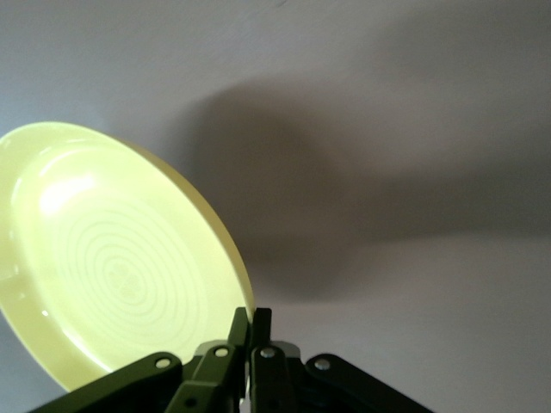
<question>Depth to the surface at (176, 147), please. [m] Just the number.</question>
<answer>0.267</answer>
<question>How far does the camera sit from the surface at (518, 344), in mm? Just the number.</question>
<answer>244</answer>
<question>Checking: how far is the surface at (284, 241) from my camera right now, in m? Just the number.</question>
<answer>0.273</answer>
